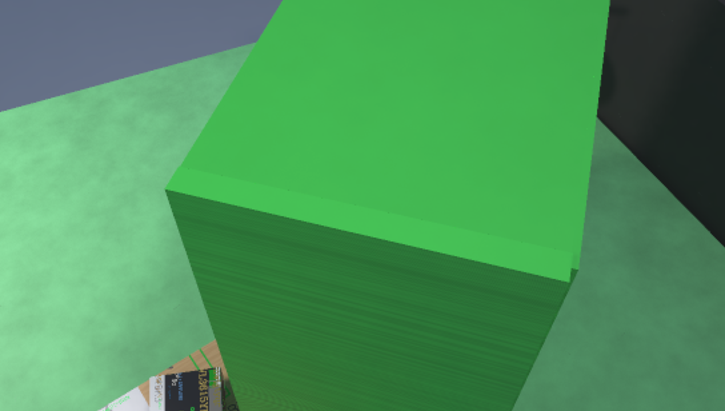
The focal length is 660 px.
<question>Check whether pixel [227, 267] lies at a greater depth than the box at [187, 410]. Return JSON.</question>
<answer>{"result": false}</answer>
<question>What's the camera's distance to pixel [152, 399], in centimetres? Roughly is fine. Return JSON.</question>
<answer>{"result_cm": 68}</answer>
<question>How far does the camera sit from pixel [348, 303], in centimetres? Roughly is fine. Return JSON.</question>
<answer>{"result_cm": 38}</answer>
<question>Which one is more distant from the lens: pixel [548, 34] or pixel [693, 278]? Return JSON.</question>
<answer>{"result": "pixel [693, 278]"}</answer>
